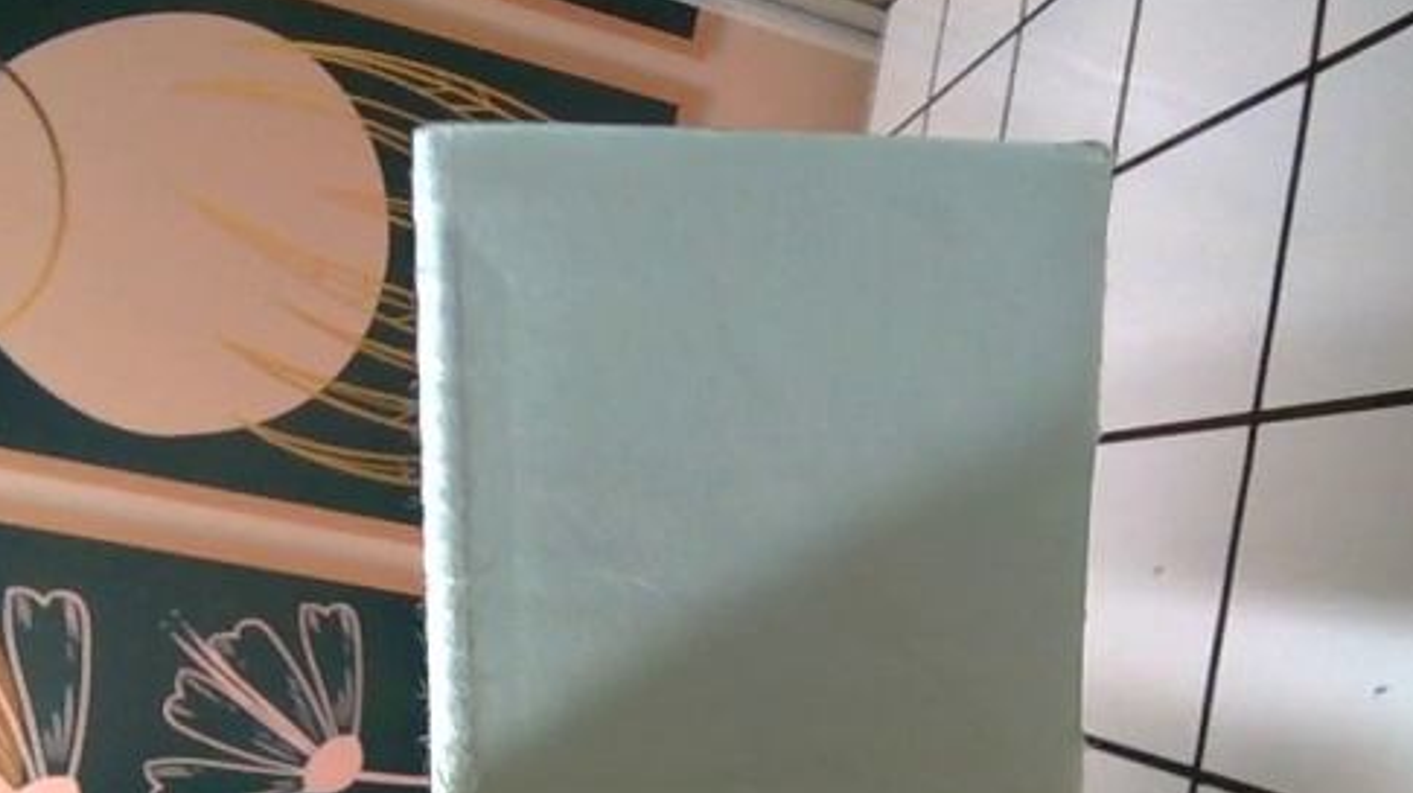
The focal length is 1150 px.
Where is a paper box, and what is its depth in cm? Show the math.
Location: (764, 599)
Edge pixels: (432, 682), (1079, 682)
Apparent span = 1079 - 432 = 647 px
True span ≈ 4.0 cm
Depth = focal length * true span / apparent span = 1150 * 4.0 / 647 = 7.1 cm
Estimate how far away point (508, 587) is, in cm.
6.8
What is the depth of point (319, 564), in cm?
71.5
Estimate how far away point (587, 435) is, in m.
0.068
